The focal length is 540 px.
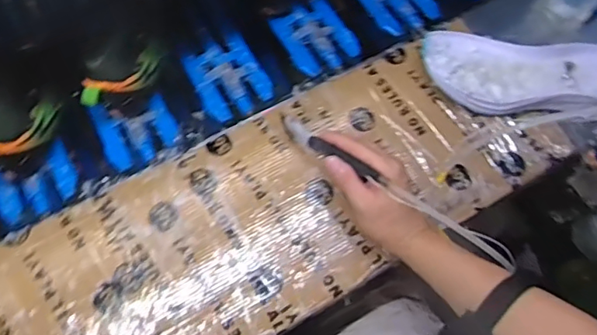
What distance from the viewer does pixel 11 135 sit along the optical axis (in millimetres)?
612

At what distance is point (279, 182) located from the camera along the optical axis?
0.653m

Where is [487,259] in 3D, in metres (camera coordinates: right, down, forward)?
(0.188, 0.089, 0.562)

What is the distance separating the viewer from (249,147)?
67.0cm

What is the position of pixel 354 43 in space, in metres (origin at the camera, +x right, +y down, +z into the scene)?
(0.082, -0.183, 0.786)

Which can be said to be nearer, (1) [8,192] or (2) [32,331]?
(2) [32,331]

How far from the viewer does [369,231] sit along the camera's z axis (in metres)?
0.598

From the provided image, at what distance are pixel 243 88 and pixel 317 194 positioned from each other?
0.187 m

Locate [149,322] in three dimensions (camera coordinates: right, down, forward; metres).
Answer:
(-0.159, 0.163, 0.597)

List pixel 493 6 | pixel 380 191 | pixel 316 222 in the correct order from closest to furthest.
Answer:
pixel 380 191, pixel 316 222, pixel 493 6

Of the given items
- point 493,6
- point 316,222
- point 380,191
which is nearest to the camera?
point 380,191

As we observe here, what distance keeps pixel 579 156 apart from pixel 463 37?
0.208 metres

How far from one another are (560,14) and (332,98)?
0.366 metres

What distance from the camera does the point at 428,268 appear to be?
581 mm

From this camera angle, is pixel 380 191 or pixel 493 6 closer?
pixel 380 191

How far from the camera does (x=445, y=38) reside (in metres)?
0.699

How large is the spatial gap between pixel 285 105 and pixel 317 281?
22.1cm

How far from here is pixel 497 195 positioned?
2.182ft

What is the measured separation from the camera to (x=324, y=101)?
27.46 inches

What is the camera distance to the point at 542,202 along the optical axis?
809 millimetres

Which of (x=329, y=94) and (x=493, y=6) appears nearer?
(x=329, y=94)

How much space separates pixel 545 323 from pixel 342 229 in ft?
0.748

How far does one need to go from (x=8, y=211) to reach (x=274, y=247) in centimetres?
33.1
